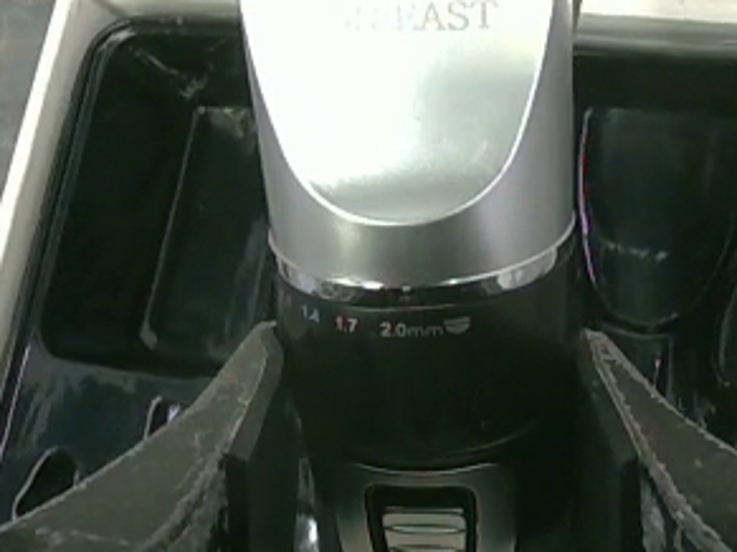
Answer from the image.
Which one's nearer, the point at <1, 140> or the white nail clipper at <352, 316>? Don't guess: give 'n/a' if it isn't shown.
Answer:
n/a
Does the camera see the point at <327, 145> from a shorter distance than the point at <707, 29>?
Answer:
yes
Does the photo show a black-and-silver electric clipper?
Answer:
yes
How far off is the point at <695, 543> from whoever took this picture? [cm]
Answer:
about 7.7cm
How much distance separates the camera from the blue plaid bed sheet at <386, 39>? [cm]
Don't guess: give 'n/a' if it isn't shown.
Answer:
n/a
